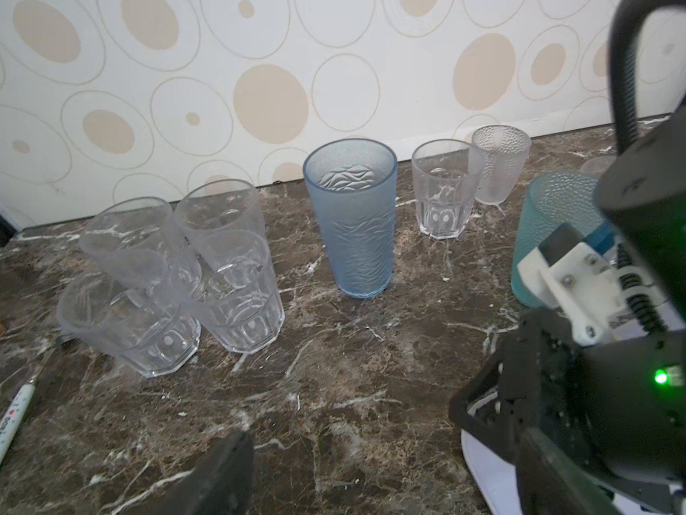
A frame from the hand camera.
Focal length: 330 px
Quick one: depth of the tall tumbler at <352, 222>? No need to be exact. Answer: The tall tumbler at <352, 222> is at a depth of 29 cm.
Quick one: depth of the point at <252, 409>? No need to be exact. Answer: The point at <252, 409> is at a depth of 31 cm.
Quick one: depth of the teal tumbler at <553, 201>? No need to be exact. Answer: The teal tumbler at <553, 201> is at a depth of 27 cm.
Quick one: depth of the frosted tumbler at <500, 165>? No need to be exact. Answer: The frosted tumbler at <500, 165> is at a depth of 40 cm.
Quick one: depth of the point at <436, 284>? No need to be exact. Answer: The point at <436, 284> is at a depth of 37 cm.
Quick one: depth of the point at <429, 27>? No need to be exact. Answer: The point at <429, 27> is at a depth of 47 cm.
